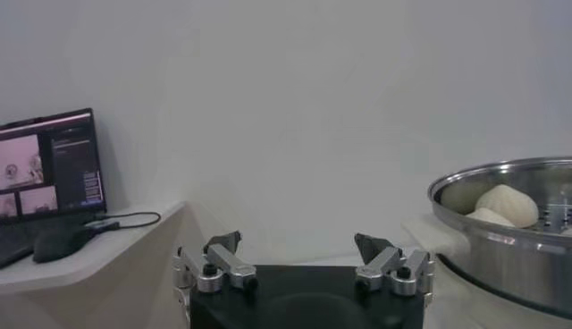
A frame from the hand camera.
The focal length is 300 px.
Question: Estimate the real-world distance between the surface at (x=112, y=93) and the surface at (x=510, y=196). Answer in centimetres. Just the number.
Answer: 83.9

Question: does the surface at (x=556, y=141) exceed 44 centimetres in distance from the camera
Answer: Yes.

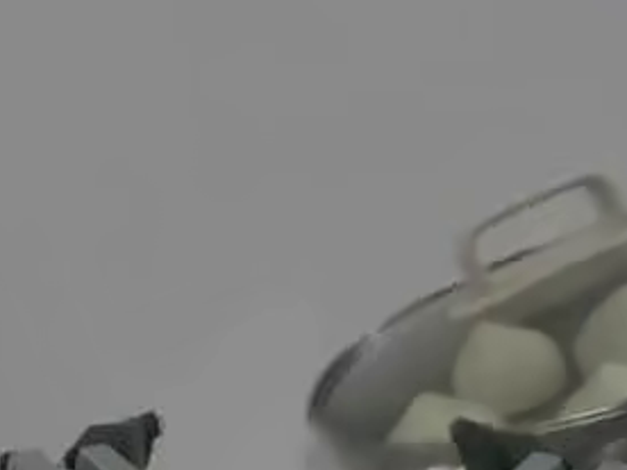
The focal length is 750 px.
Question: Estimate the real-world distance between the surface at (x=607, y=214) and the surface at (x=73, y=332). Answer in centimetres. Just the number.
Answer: 53.5

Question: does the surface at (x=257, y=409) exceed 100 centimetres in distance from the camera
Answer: No.

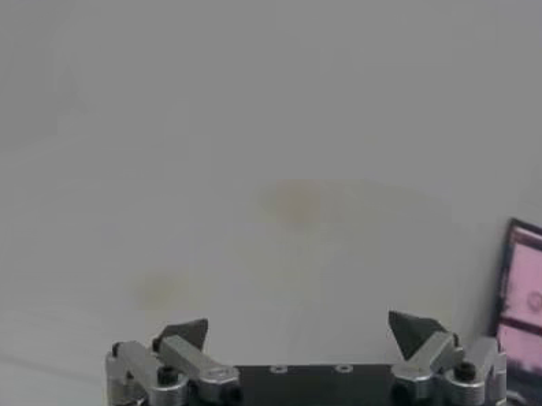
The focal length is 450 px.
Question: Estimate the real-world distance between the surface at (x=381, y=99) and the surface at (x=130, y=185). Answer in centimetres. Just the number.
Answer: 39.3

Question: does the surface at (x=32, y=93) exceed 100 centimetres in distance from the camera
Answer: No.

